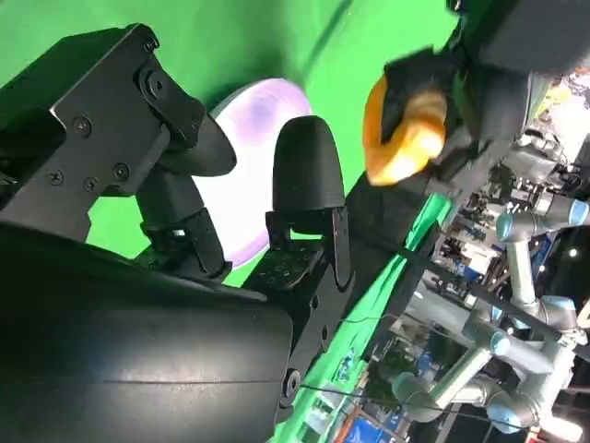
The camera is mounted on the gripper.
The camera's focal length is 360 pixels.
The range from the camera to the surface at (446, 95) is 18.9 centimetres.
Between the surface at (560, 368) and the surface at (396, 161), the one lying at greater depth is the surface at (560, 368).
Measured from the camera, the surface at (391, 76) is 18.6 centimetres away.
The surface at (342, 132) appears at a camera distance of 42.5 centimetres.
